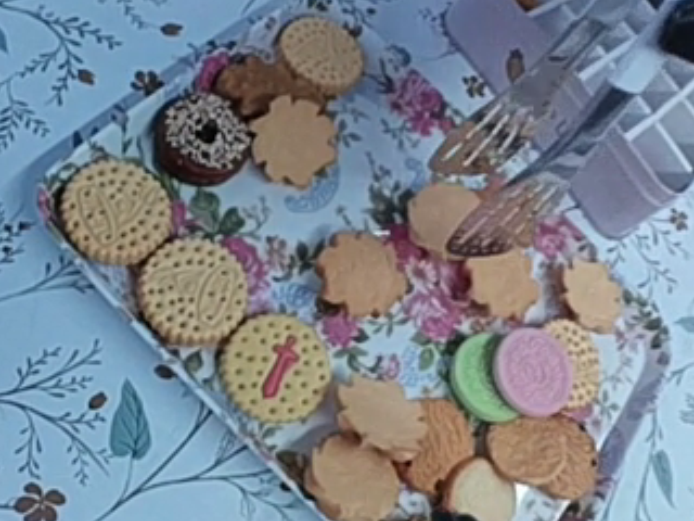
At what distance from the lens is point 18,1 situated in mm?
341

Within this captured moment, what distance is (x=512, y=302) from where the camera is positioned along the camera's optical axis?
0.36 m

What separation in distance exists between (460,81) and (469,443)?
21.6 centimetres

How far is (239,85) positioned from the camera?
35.4cm

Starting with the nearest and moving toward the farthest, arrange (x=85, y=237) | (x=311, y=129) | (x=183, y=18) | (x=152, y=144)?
(x=85, y=237) → (x=152, y=144) → (x=311, y=129) → (x=183, y=18)

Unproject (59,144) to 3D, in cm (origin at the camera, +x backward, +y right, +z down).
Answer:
(-32.2, -13.3, -5.3)

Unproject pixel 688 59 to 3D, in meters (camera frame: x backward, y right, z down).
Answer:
(-0.232, 0.120, -0.065)

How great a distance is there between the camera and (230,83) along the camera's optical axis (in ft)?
1.16

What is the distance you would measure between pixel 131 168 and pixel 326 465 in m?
0.15

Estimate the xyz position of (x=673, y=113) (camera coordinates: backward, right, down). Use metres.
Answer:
(-0.428, 0.206, -0.085)

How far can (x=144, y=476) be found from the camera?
0.930ft

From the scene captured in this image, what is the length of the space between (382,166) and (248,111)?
0.252 feet

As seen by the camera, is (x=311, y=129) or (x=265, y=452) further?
(x=311, y=129)

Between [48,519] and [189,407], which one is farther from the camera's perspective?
[189,407]

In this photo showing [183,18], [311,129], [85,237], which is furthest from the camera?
[183,18]

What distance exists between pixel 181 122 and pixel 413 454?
7.12 inches

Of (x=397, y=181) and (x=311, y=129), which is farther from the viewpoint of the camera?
(x=397, y=181)

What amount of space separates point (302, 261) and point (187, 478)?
0.370 feet

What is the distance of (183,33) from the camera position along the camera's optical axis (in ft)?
1.22

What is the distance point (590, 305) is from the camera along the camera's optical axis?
0.39 meters

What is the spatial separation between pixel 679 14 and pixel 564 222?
0.21 metres

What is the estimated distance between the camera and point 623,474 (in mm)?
374

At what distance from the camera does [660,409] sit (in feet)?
1.31
